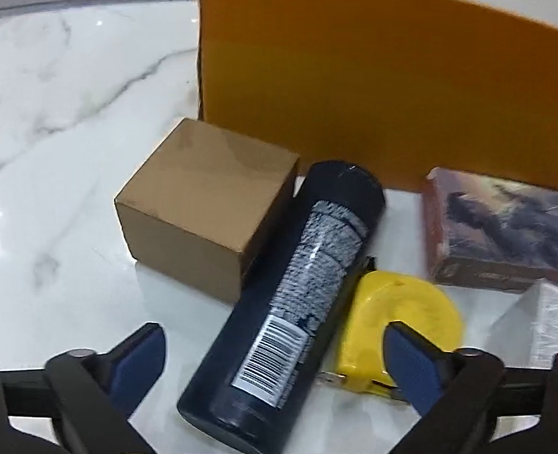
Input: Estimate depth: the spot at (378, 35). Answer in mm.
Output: Approximately 175 millimeters.
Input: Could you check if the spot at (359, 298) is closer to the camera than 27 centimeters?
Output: Yes.
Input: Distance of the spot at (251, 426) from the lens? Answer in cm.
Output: 14.2 centimeters from the camera.
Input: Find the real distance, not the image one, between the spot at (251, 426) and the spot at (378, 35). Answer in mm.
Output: Roughly 155 millimeters in a straight line.
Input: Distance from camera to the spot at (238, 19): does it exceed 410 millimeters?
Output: No.
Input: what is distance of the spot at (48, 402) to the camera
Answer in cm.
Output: Its depth is about 8.3 centimeters.
